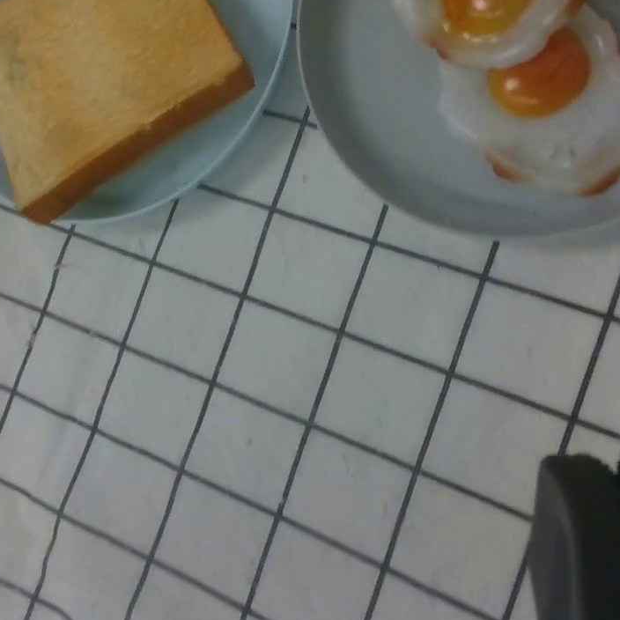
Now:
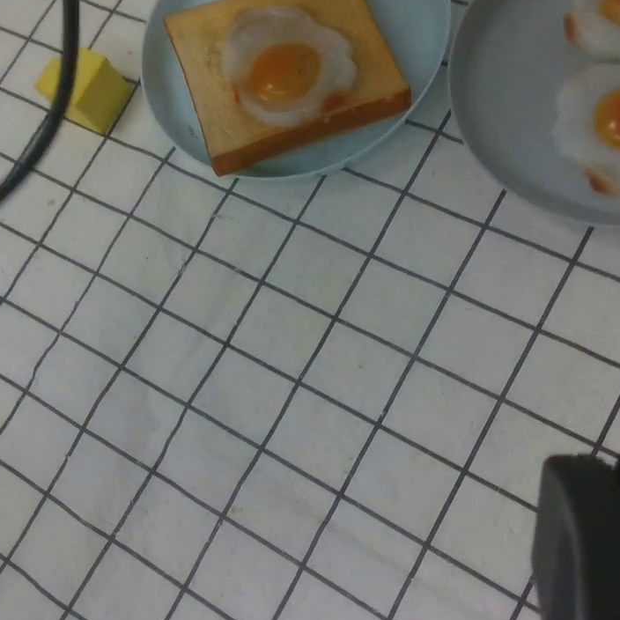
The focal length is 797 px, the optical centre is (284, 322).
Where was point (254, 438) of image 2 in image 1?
[141, 548]
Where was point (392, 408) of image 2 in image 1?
[291, 495]
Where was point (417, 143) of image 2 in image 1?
[280, 139]
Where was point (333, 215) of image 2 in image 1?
[194, 249]
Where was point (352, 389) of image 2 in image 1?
[243, 475]
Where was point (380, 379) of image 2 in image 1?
[272, 460]
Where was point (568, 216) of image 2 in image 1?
[469, 231]
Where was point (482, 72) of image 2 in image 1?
[343, 36]
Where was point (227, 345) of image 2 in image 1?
[95, 431]
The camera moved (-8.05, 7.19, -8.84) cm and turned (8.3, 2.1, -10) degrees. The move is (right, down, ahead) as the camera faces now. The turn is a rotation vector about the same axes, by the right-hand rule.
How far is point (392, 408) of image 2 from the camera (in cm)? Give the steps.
Same point in image 1: (291, 495)
Lens distortion: small
With the camera's turn undone = (291, 495) rotated by (-8.3, -2.1, 10) degrees = (220, 616)
Parallax in y = 616 - 408 = 208 px
Pixels from centre = 616 - 322 = 294 px
Depth = (focal length × move down - pixels from centre × move ahead) / parallax = (797 × 7.19 - 294 × (-8.84)) / 208 = (5730.43 - (-2598.96)) / 208 = 8329.39 / 208 = 40.0 cm
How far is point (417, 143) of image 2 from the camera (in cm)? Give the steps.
Same point in image 1: (280, 139)
Lens distortion: small
With the camera's turn undone = (280, 139) rotated by (-8.3, -2.1, 10) degrees = (273, 256)
Parallax in x = 273 - 417 = -144 px
Pixels from centre = 273 - 284 = -11 px
Depth = (focal length × move right - pixels from centre × move ahead) / parallax = (797 × (-8.05) - (-11) × (-8.84)) / (-144) = (-6415.85 - 97.24) / (-144) = -6513.09 / (-144) = 45.2 cm
